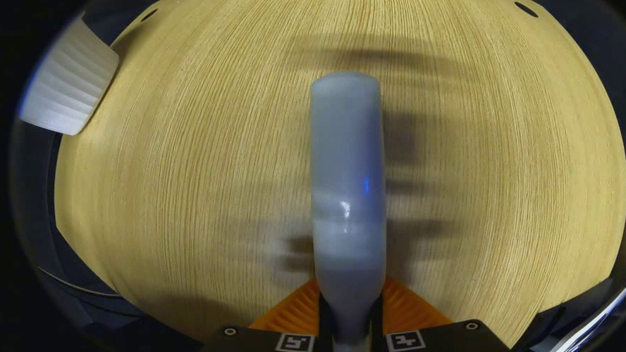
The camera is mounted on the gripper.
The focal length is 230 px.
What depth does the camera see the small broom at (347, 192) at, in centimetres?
9.4 centimetres

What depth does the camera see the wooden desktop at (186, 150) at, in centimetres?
15.9 centimetres

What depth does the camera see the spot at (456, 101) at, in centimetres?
13.4 centimetres

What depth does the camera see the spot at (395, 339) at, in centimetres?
6.0 centimetres

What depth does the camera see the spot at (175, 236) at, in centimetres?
15.3 centimetres

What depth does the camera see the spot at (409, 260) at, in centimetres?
12.7 centimetres

